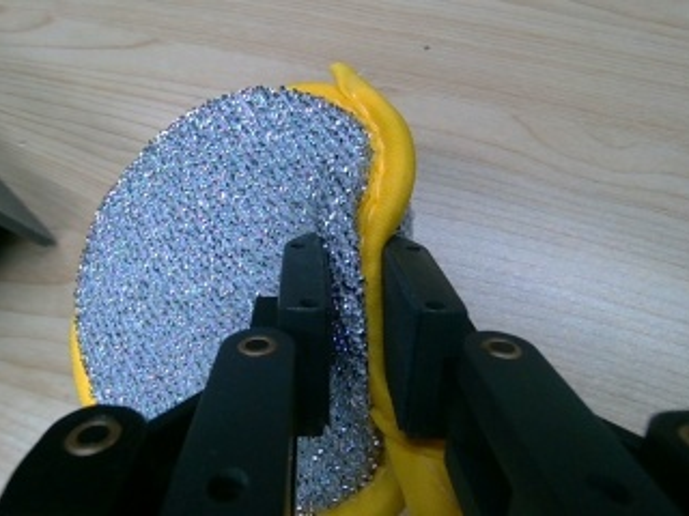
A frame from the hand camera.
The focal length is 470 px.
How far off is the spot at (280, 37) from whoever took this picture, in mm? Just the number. 199
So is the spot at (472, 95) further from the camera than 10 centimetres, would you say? Yes
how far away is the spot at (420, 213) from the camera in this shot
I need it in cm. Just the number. 16.4
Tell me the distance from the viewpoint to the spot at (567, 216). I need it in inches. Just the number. 6.2
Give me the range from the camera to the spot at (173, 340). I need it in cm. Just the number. 10.3
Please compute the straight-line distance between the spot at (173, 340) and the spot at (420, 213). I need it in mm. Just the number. 95
